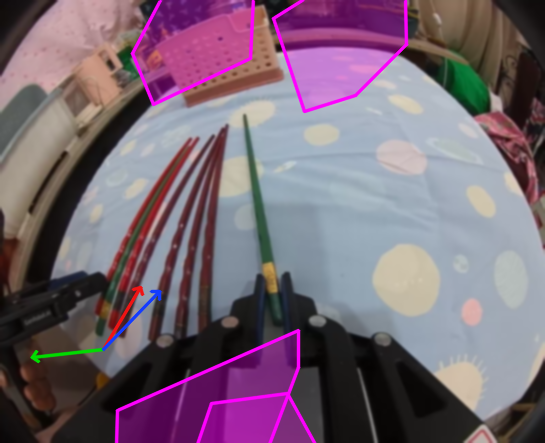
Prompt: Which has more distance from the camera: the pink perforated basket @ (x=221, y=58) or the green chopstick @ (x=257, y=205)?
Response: the pink perforated basket

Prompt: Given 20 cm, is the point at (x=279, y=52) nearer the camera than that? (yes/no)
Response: no

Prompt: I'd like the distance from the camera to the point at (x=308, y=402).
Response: 8.7 cm

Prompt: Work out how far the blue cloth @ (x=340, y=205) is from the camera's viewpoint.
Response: 14.5 cm

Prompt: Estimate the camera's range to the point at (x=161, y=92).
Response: 58.9 cm

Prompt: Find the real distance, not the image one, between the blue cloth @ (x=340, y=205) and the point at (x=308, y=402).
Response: 13.1 cm

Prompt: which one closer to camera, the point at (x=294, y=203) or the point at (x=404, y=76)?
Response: the point at (x=294, y=203)

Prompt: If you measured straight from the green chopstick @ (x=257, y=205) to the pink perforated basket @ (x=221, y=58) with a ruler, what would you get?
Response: 27.4 cm

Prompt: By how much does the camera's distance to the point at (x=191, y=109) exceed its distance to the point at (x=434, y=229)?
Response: 18.7 cm

